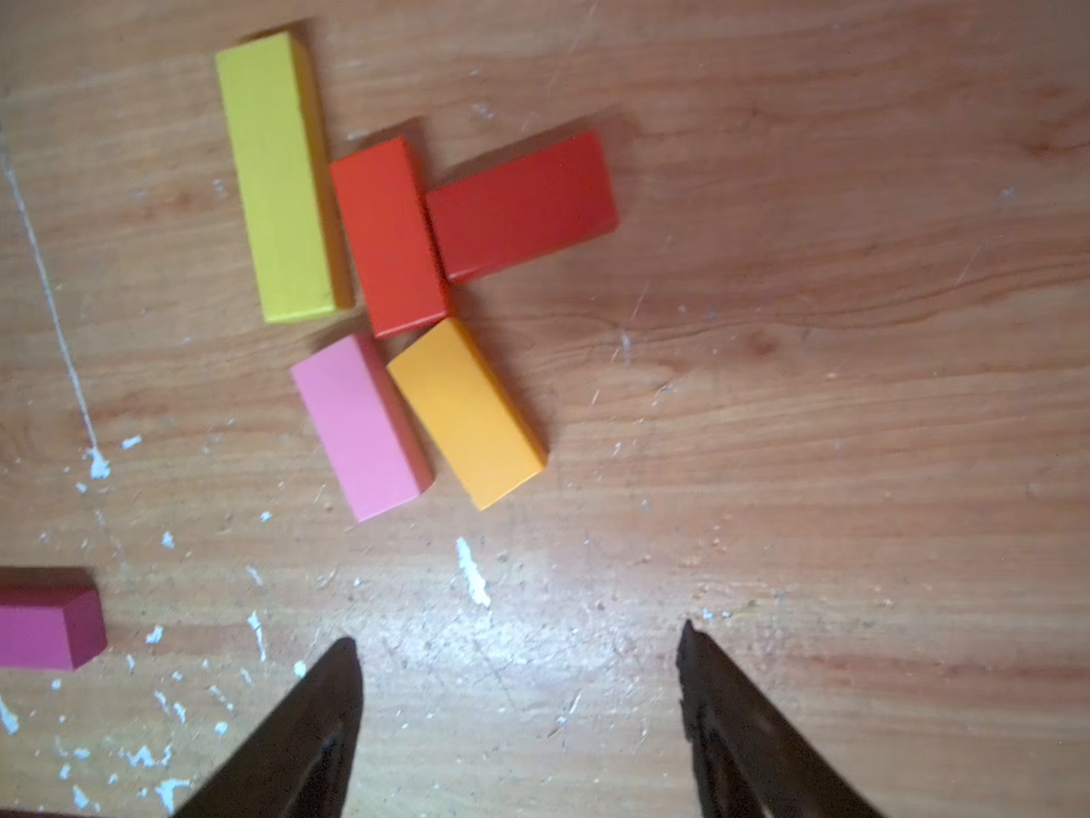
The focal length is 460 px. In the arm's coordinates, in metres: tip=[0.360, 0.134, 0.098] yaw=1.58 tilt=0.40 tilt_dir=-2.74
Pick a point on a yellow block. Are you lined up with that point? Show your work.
Yellow block: at (460, 401)
Going straight down, the gripper lands at: (561, 516)
Gap right in the image: about -0.037 m
Gap up in the image: about 0.042 m
Image right, in the arm's axes = (cos(yaw), sin(yaw)) = (cos(1.58), sin(1.58)) = (-0.009, 1.000)
Image up, in the arm's axes = (-sin(yaw), cos(yaw)) = (-1.000, -0.009)
Move = gap right * image right + gap up * image up = -0.037 * (-0.009, 1.000) + 0.042 * (-1.000, -0.009) = (-0.042, -0.037) m
Goal = tip + move = (0.360, 0.134) + (-0.042, -0.037) = (0.318, 0.097) m
Length of the move = sqrt((-0.042)^2 + (-0.037)^2) = 0.056 m
Lined up (within 0.02 m)? 0.056 >= 0.02, so no
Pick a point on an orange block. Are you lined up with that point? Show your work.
Orange block: at (378, 185)
Going straight down, the gripper lands at: (561, 516)
Gap right in the image: about -0.067 m
Gap up in the image: about 0.116 m
Image right, in the arm's axes = (cos(yaw), sin(yaw)) = (cos(1.58), sin(1.58)) = (-0.009, 1.000)
Image up, in the arm's axes = (-sin(yaw), cos(yaw)) = (-1.000, -0.009)
Move = gap right * image right + gap up * image up = -0.067 * (-0.009, 1.000) + 0.116 * (-1.000, -0.009) = (-0.115, -0.068) m
Goal = tip + move = (0.360, 0.134) + (-0.115, -0.068) = (0.245, 0.066) m
Length of the move = sqrt((-0.115)^2 + (-0.068)^2) = 0.134 m
Lined up (within 0.02 m)? 0.134 >= 0.02, so no
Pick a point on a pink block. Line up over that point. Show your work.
Pink block: at (341, 379)
Going straight down, the gripper lands at: (561, 516)
Gap right in the image: about -0.084 m
Gap up in the image: about 0.050 m
Image right, in the arm's axes = (cos(yaw), sin(yaw)) = (cos(1.58), sin(1.58)) = (-0.009, 1.000)
Image up, in the arm's axes = (-sin(yaw), cos(yaw)) = (-1.000, -0.009)
Move = gap right * image right + gap up * image up = -0.084 * (-0.009, 1.000) + 0.050 * (-1.000, -0.009) = (-0.049, -0.084) m
Goal = tip + move = (0.360, 0.134) + (-0.049, -0.084) = (0.311, 0.050) m
Length of the move = sqrt((-0.049)^2 + (-0.084)^2) = 0.097 m
Lined up before the move (within 0.02 m)? 0.097 >= 0.02, so no
